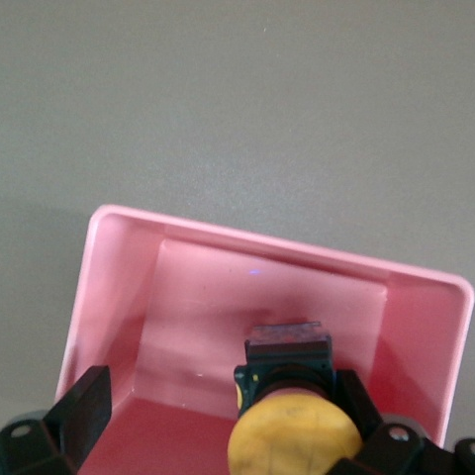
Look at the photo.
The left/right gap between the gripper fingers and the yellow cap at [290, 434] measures 0.02 meters right.
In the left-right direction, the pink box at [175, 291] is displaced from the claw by 0.03 meters left.
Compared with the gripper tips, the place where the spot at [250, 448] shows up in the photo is lower.
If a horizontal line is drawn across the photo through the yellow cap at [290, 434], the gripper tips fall above it.
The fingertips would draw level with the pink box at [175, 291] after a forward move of 0.05 meters.
